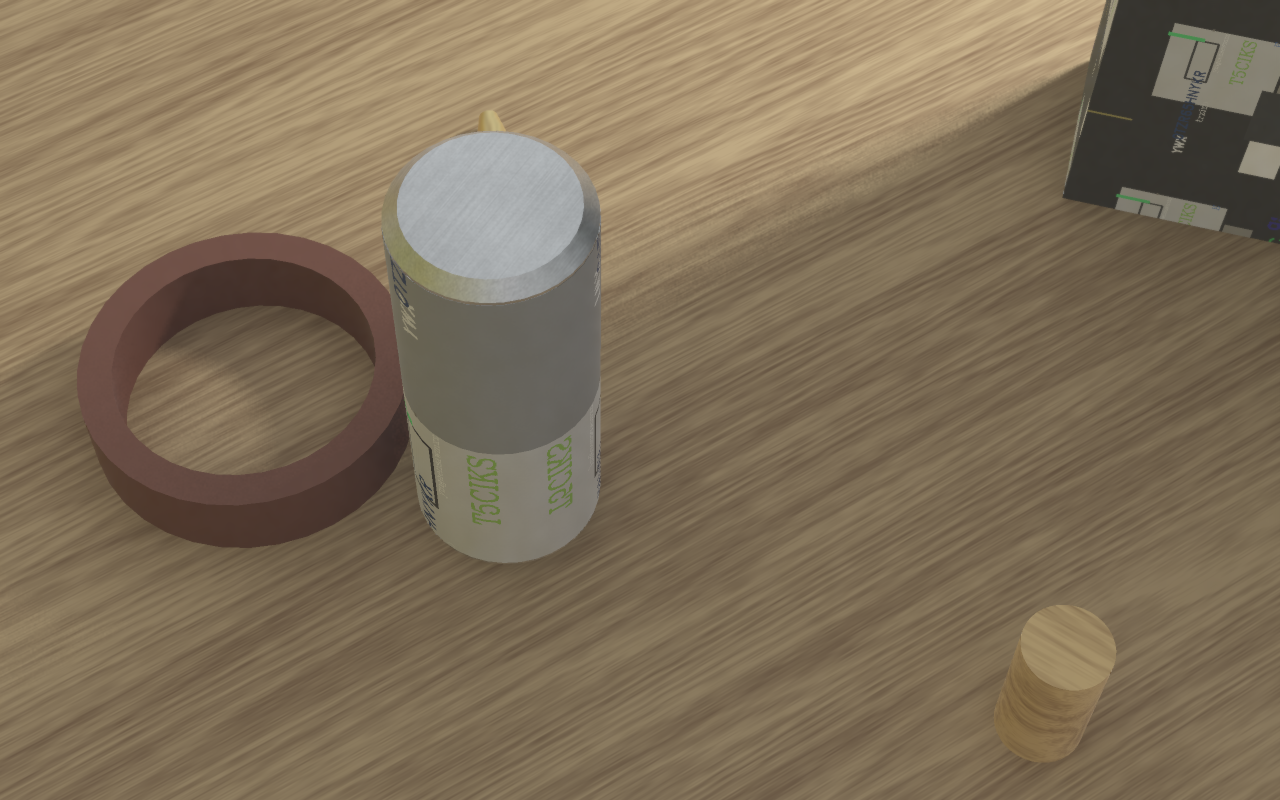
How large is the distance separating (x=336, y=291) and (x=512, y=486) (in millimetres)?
105

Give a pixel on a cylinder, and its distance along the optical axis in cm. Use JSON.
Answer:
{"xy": [1054, 683], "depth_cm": 54.7}

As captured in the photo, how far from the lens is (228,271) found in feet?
2.121

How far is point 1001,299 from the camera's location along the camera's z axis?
66.9cm

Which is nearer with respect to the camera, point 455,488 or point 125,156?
point 455,488

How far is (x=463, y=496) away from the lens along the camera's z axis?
58.2 centimetres

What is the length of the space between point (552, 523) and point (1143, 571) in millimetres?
171

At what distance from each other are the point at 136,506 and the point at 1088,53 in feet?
1.145

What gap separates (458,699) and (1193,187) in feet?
0.918

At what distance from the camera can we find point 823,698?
1.944ft

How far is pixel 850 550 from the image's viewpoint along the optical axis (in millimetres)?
619

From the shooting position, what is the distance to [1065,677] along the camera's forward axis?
0.548 meters

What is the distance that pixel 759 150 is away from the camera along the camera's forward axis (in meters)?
0.701

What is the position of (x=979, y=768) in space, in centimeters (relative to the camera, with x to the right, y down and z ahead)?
(9.2, 10.0, 58.2)

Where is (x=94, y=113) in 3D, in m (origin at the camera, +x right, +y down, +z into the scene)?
(-0.179, -0.094, 0.705)

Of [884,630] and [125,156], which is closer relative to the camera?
[884,630]

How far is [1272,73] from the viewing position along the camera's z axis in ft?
2.044

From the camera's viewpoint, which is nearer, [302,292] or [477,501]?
[477,501]
